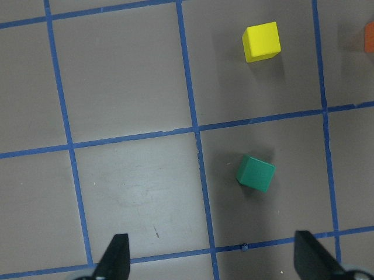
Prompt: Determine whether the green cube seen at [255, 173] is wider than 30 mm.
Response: Yes

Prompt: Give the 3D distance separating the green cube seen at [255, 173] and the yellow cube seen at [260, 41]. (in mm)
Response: 219 mm

